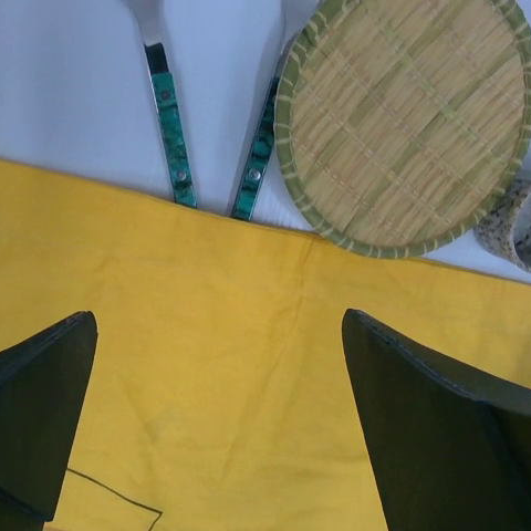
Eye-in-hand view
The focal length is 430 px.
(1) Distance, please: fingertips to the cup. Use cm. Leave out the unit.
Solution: 30.3
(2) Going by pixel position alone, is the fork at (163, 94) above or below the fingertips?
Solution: above
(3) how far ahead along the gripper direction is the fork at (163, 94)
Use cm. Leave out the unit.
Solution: 15.4
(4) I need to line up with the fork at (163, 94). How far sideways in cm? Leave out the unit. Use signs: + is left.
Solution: 3.2
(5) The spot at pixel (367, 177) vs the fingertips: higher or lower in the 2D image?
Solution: higher
